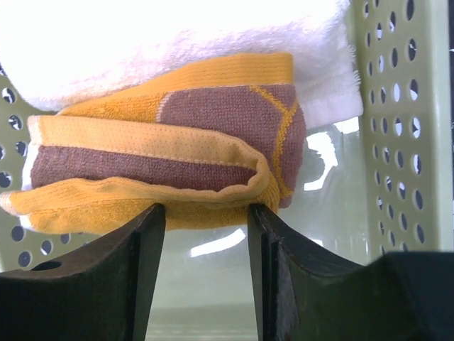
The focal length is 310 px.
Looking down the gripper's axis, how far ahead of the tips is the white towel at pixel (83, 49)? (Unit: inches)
About 2.2 in
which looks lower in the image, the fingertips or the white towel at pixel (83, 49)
The fingertips
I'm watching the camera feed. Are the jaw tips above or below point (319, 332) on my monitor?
Above
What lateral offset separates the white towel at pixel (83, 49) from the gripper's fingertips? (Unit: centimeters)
Left by 5.6 cm
